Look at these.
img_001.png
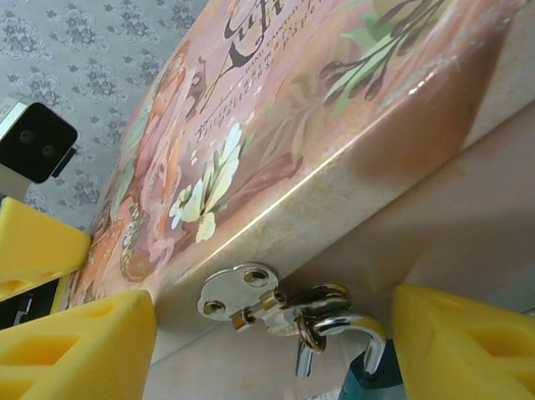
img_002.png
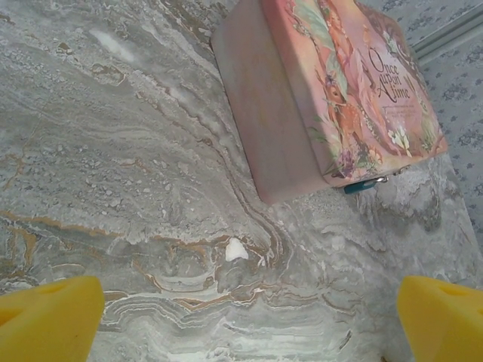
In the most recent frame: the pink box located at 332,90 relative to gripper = right: 6 centimetres, up: 4 centimetres, forward: 16 centimetres
